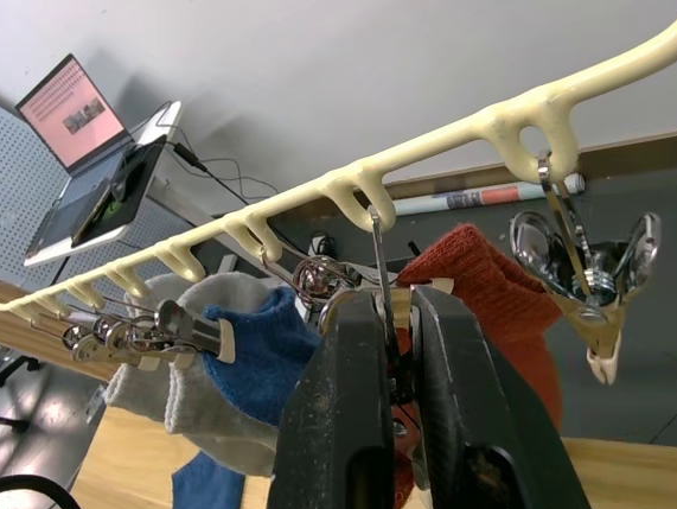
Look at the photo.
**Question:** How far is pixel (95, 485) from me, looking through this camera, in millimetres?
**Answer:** 521 mm

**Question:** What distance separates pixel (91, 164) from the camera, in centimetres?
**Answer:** 130.2 cm

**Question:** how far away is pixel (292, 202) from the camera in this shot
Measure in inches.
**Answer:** 4.8 in

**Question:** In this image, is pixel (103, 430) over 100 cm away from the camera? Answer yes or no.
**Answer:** no

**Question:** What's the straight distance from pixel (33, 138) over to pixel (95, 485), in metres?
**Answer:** 1.379 m

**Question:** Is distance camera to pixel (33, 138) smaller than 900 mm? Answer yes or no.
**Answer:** no

